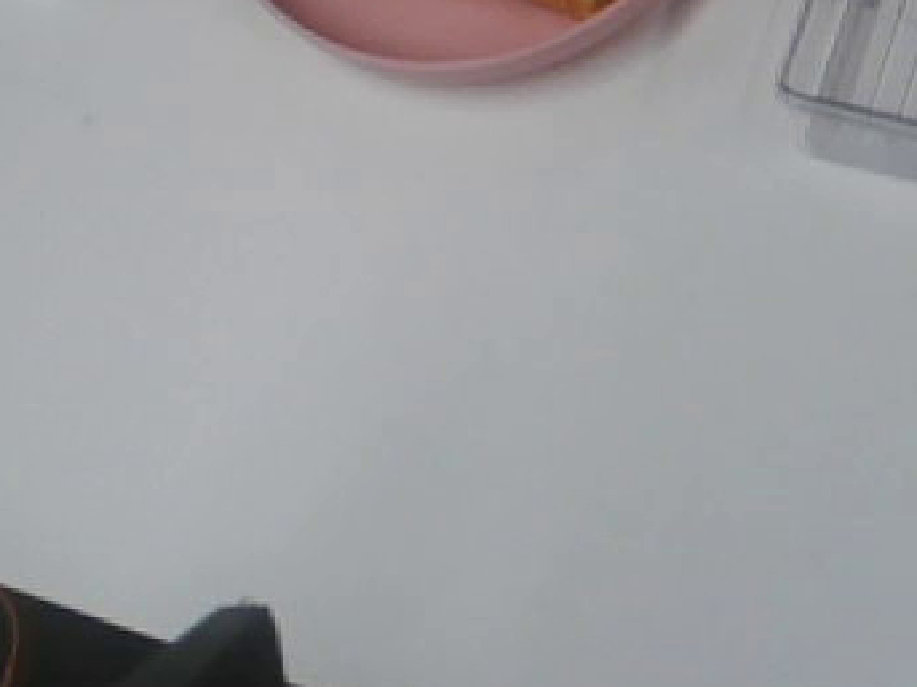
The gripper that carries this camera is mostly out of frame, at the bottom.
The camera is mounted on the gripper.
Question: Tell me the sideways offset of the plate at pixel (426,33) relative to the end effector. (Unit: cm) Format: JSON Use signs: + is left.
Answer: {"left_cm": 7.9}

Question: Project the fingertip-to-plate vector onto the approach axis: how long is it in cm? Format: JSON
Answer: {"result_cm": 41.3}

